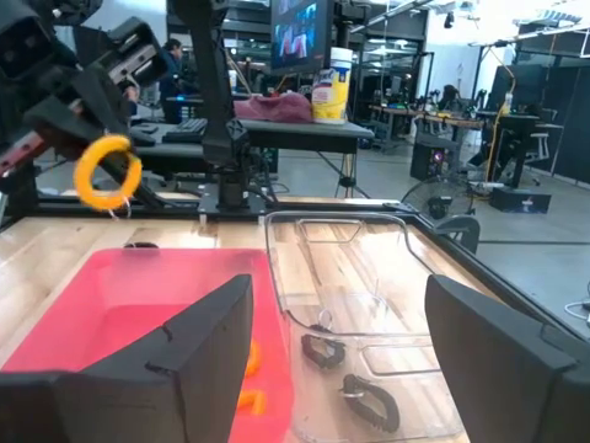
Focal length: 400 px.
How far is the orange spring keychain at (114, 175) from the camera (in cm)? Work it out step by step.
Real size ~ 4.4 cm
Edge pixels: (83, 155), (134, 189)
Size in pixels = sqrt((134 - 83)**2 + (189 - 155)**2) = 61 px
Distance from the camera = focal length * real size / size in pixels = 400 * 4.4 / 61 = 28.9 cm
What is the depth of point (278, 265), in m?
0.583
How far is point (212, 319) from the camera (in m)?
0.076
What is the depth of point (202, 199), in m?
0.772
